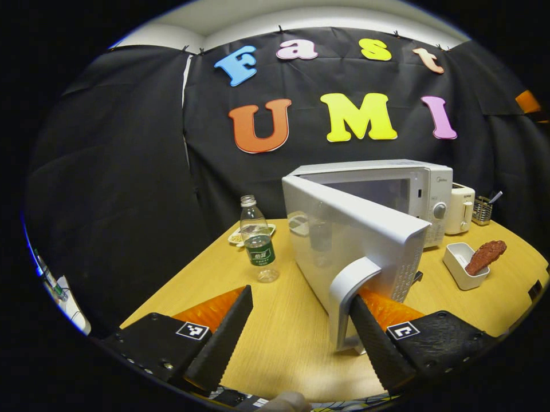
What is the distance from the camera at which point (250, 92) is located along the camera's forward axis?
0.763m

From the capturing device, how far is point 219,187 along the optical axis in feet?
2.969

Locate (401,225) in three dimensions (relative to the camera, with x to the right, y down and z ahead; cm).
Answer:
(8.1, 1.4, 9.8)

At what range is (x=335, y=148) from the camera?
771 mm

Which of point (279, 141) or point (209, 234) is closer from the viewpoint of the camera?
point (279, 141)

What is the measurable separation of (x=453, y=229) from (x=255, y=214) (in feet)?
1.938

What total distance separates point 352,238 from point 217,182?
85.4 cm

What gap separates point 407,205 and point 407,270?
0.365 metres

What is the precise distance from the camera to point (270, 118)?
786mm

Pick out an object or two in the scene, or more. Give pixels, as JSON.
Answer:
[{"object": "microwave oven", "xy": [390, 194]}]

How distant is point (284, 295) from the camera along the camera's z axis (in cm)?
34.0

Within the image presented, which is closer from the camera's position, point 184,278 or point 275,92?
point 184,278

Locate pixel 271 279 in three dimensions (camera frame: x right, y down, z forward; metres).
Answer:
(-0.012, 0.191, 0.389)

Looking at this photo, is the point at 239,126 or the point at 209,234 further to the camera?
the point at 209,234

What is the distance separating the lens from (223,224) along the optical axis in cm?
95.0

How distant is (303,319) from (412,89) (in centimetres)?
117.2

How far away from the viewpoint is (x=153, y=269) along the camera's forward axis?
66.7 centimetres

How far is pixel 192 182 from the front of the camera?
870 millimetres
